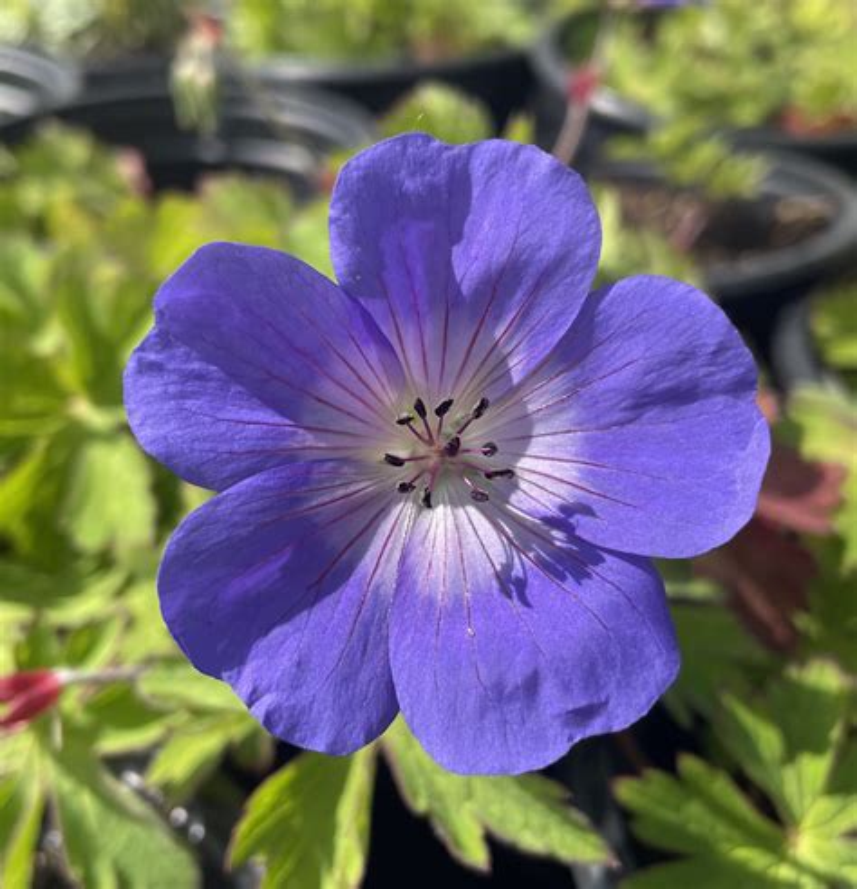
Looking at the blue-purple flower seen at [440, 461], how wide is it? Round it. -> Approximately 5 cm.
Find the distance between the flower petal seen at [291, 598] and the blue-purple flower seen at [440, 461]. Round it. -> I get 2 cm.
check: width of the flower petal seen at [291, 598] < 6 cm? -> yep
